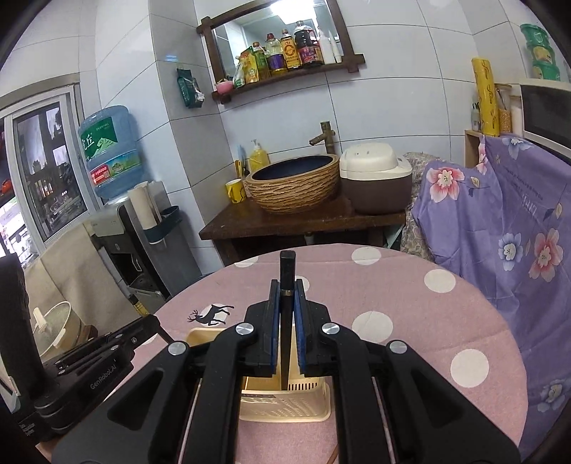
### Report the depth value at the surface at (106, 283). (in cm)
81.7 cm

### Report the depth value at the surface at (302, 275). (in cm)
49.7 cm

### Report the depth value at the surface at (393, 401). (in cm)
4.7 cm

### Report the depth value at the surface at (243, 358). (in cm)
6.8 cm

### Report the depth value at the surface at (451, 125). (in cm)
78.1 cm

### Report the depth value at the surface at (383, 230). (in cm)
71.1 cm

